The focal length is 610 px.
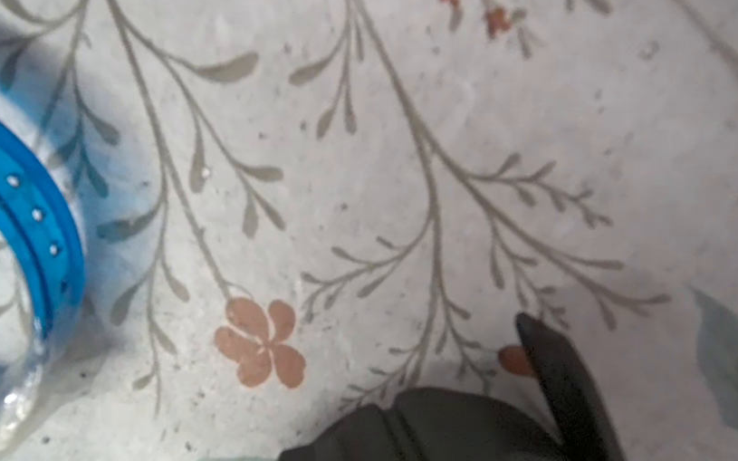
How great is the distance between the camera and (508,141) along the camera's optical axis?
0.350 feet

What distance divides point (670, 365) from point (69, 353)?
115 millimetres

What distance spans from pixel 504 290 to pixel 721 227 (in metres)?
0.035

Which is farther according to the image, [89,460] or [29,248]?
[89,460]

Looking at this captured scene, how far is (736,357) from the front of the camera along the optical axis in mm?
110

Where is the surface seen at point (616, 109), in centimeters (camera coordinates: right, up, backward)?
(3.9, 1.7, -10.5)

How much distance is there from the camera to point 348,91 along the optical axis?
0.107 m

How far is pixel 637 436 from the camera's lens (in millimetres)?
113

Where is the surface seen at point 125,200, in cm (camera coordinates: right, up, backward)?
(-4.6, 0.5, -11.2)

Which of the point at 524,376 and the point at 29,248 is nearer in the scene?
the point at 29,248

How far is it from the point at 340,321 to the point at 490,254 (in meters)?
0.029

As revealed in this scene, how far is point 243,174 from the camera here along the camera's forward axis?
4.33 inches

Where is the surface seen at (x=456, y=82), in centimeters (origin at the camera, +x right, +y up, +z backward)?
(1.4, 2.2, -10.6)

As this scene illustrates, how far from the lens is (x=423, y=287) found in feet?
0.365

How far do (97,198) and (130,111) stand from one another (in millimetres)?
17

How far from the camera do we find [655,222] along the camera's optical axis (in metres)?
0.107

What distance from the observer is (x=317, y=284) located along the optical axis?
112 mm

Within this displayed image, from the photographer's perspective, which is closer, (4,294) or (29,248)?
(29,248)

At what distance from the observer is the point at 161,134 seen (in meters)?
0.110

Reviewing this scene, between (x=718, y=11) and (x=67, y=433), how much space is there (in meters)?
0.137
